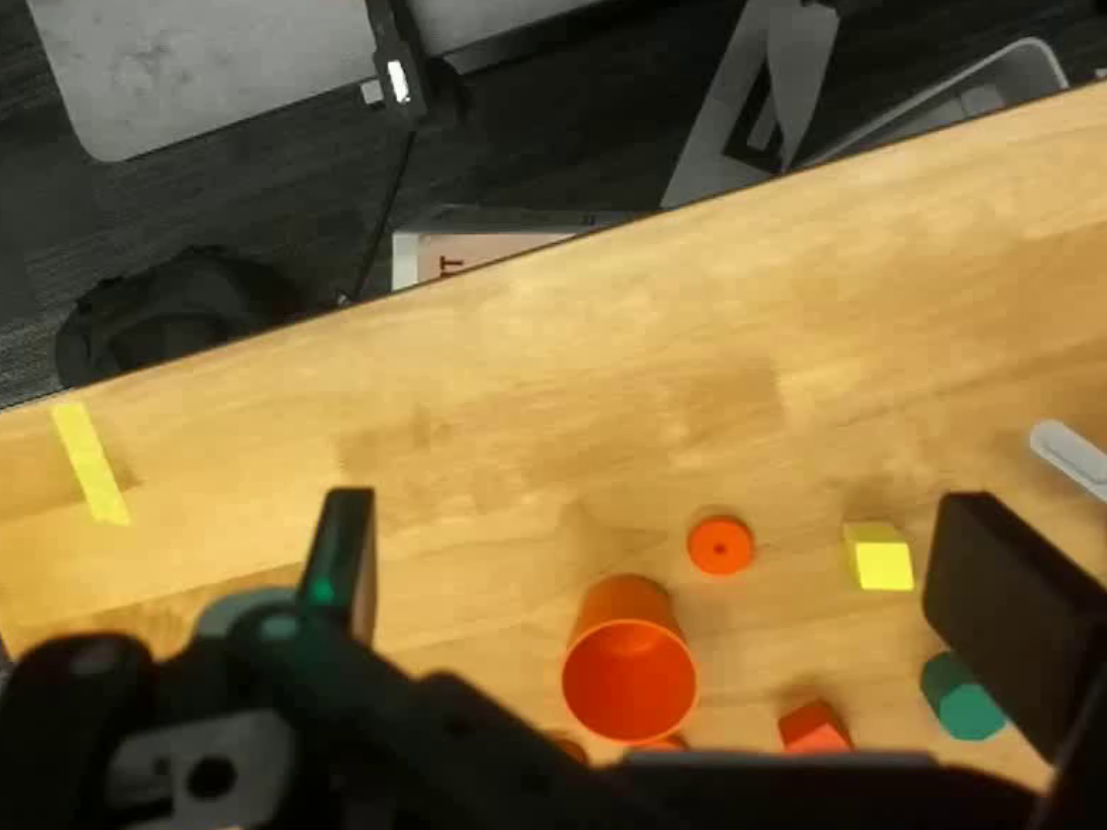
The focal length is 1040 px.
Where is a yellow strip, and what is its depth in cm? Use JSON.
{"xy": [79, 439], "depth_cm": 68.0}
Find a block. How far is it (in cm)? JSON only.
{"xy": [939, 679], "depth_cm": 61.5}
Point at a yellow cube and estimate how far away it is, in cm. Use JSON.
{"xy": [877, 545], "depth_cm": 58.4}
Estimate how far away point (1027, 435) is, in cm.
59.1
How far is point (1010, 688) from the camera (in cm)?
13.7
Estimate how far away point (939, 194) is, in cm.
56.3
